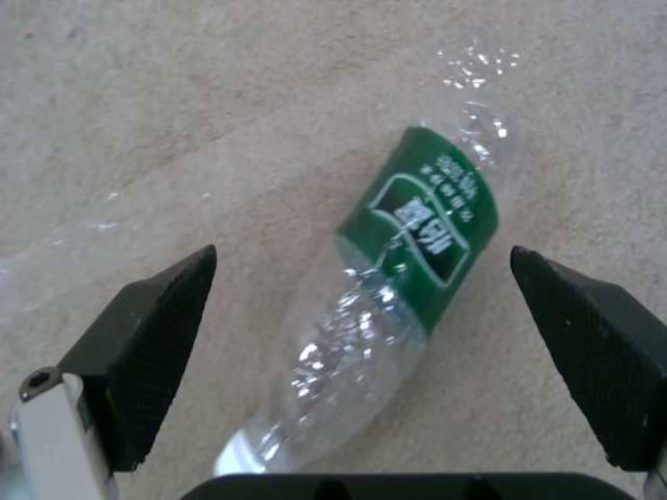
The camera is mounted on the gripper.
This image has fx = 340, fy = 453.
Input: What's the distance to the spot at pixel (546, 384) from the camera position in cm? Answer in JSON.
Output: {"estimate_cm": 17.8}
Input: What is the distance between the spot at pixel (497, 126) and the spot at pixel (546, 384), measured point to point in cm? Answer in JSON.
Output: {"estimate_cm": 11.6}
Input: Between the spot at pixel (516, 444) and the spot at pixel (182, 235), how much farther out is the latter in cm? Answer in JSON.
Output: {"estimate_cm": 3.5}
